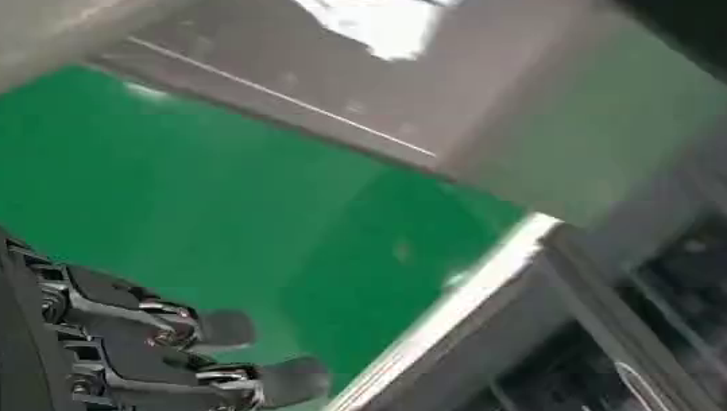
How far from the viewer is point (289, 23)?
259 mm

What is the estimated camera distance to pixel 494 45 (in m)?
0.35

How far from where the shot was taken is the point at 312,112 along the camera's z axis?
0.31 metres

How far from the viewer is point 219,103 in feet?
0.89

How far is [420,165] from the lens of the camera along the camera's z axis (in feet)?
1.34

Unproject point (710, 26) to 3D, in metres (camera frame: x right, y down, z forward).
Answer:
(0.183, -0.095, 0.340)

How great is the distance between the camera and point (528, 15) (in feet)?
1.15

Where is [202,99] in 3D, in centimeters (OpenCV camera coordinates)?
(-7.5, -4.9, 26.6)

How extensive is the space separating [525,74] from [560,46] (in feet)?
0.09

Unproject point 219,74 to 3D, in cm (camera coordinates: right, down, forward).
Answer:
(-6.5, -5.8, 25.8)

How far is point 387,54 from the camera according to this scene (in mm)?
308

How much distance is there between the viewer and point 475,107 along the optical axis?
0.39 m

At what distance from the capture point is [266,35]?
0.844 feet
